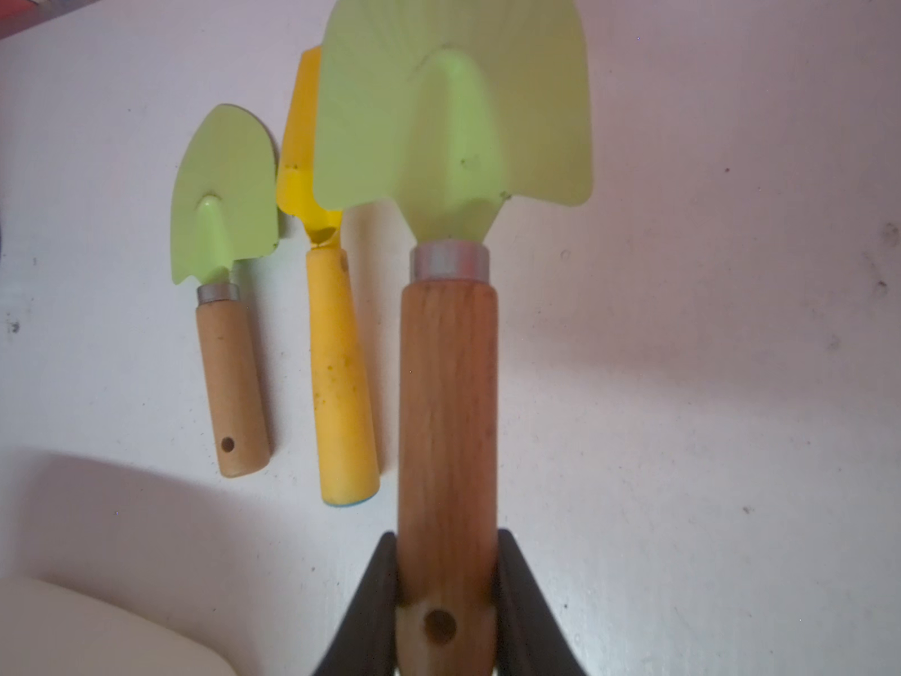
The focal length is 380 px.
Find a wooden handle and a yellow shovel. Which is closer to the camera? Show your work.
Wooden handle: at (446, 616), depth ≈ 7.4 cm
Yellow shovel: at (348, 470), depth ≈ 15.7 cm
Depths: 7.4 < 15.7
Closer to the camera: wooden handle
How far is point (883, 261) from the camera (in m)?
0.123
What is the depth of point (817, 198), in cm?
12.9
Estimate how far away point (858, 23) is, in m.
0.127
